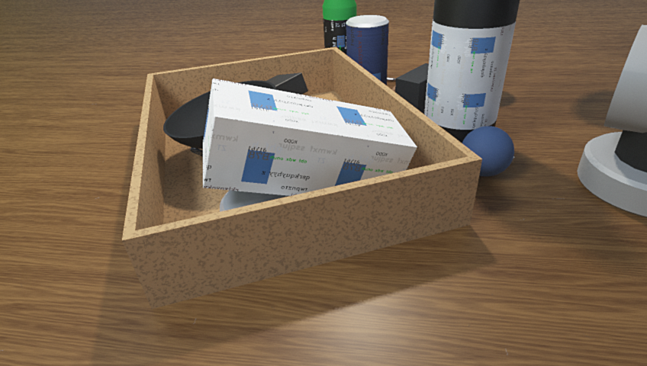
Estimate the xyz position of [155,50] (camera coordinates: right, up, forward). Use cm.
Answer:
(-41.6, 32.8, 101.3)

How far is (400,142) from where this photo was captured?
15.11 inches

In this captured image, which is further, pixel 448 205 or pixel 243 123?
pixel 448 205

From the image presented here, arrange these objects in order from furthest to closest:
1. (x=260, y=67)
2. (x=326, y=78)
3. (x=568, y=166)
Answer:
(x=326, y=78) > (x=260, y=67) > (x=568, y=166)

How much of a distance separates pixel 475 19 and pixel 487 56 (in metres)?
0.042

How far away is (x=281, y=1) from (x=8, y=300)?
4.518ft

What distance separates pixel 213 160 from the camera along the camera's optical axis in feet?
1.134

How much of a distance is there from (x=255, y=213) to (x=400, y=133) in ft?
0.556

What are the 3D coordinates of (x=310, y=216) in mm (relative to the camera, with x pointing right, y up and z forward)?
(-11, -28, 337)

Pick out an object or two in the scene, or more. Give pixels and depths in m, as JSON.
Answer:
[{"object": "can", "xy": [369, 43], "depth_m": 0.621}, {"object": "box", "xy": [295, 141], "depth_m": 0.353}, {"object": "ball", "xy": [490, 149], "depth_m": 0.436}]

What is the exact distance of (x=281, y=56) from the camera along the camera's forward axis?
2.152 feet

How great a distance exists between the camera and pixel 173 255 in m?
0.316

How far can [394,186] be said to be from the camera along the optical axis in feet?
1.139

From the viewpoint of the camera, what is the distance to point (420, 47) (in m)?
0.912

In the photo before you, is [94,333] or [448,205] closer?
[94,333]

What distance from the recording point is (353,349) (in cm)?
29.6

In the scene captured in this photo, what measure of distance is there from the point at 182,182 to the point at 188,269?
188 millimetres

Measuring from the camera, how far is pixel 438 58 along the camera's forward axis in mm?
463
